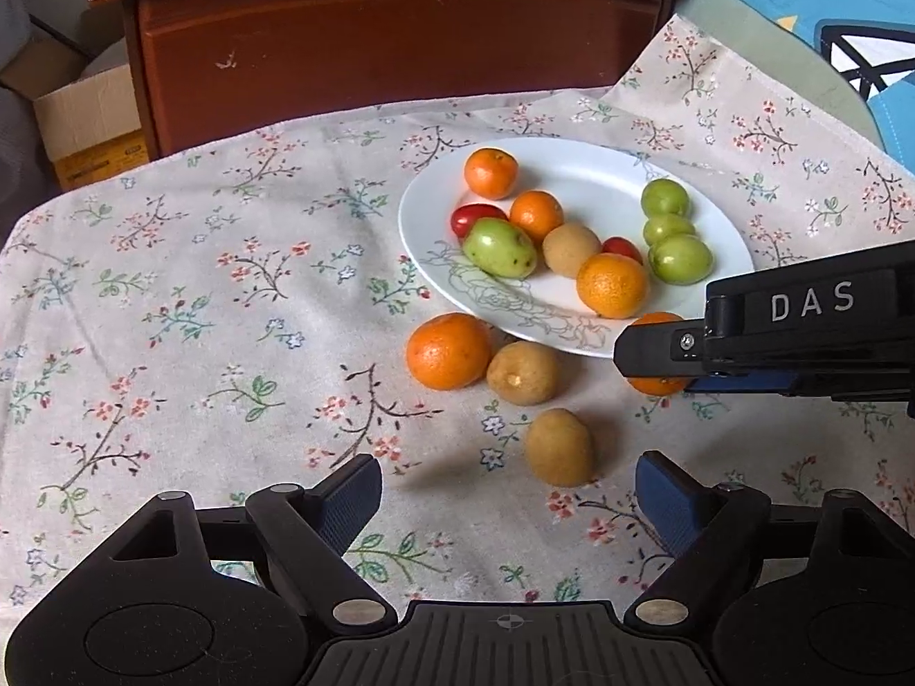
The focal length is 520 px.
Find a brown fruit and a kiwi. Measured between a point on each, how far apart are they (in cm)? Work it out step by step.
Brown fruit: pixel (524, 373), depth ≈ 19.8 cm
Kiwi: pixel (558, 447), depth ≈ 18.0 cm
Difference across the image ≈ 2.8 cm
Depth difference = 19.8 - 18.0 = 1.8 cm
Distance = √(difference across the image² + depth difference²) = √(2.8² + 1.8²) = 3.3 cm
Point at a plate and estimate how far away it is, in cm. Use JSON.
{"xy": [597, 185], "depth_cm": 33.8}
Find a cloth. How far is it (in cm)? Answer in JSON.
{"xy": [201, 323], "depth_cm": 22.0}
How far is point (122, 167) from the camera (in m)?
0.398
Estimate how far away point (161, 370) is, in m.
0.198
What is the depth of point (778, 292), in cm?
10.3
